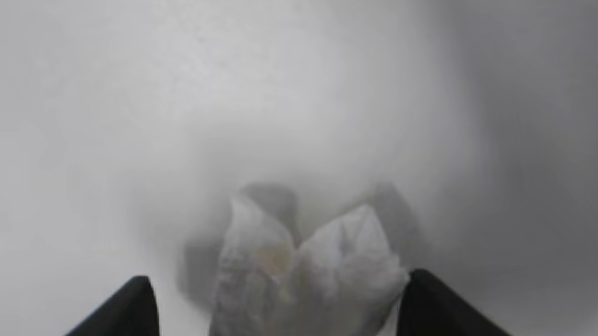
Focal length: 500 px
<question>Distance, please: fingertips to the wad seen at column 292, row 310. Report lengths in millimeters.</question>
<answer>3 millimeters from the fingertips.</answer>
